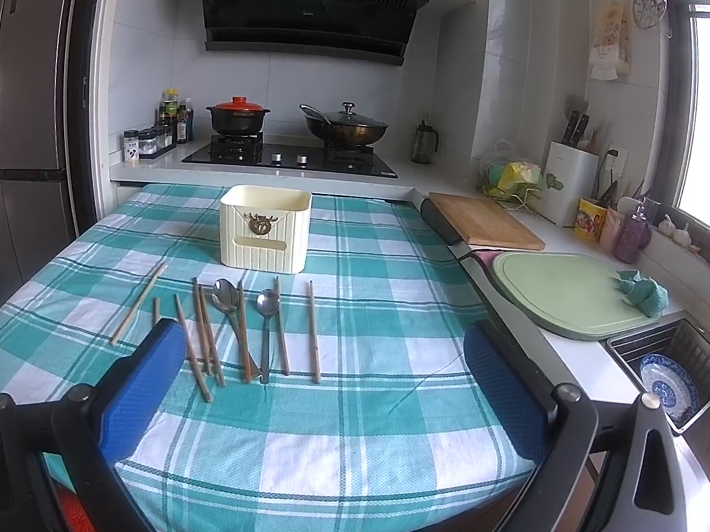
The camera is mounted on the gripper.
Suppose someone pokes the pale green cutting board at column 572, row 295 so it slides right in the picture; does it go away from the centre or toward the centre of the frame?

Away from the centre

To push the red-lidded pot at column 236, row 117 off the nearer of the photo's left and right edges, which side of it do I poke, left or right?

Right

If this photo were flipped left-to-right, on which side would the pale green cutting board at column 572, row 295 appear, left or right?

Left

